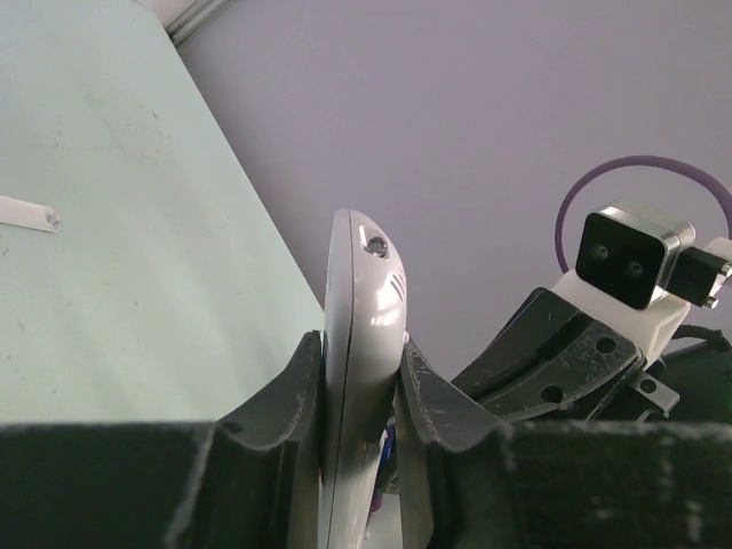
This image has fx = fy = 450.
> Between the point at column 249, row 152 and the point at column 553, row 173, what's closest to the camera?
the point at column 553, row 173
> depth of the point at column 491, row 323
roughly 81.9 centimetres
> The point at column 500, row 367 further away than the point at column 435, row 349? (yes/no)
no
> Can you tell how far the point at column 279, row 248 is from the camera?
roughly 80.0 centimetres
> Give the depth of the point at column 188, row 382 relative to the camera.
roughly 46.7 centimetres
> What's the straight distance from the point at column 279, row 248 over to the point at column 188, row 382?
roughly 37.1 centimetres
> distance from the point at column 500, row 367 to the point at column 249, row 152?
roughly 79.7 centimetres
